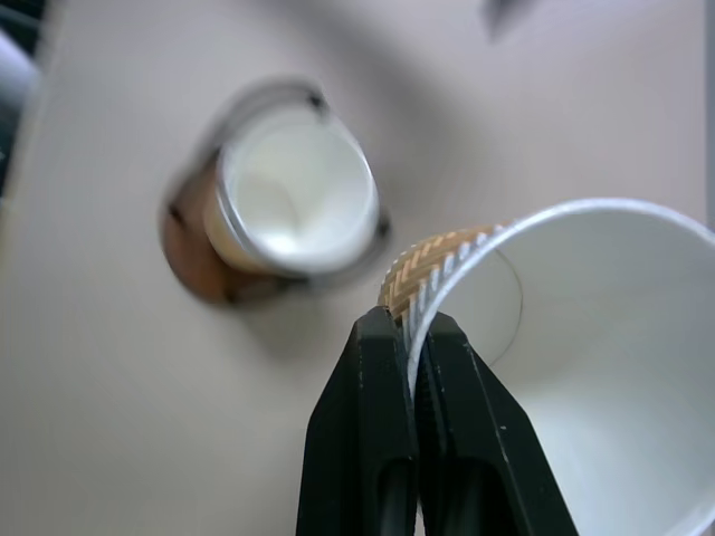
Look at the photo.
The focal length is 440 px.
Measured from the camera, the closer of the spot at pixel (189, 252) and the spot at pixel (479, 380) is the spot at pixel (479, 380).
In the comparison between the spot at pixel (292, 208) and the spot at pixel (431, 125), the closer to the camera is the spot at pixel (292, 208).
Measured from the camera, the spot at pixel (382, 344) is 0.070 meters away.
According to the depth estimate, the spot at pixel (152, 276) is 0.273 meters from the camera.
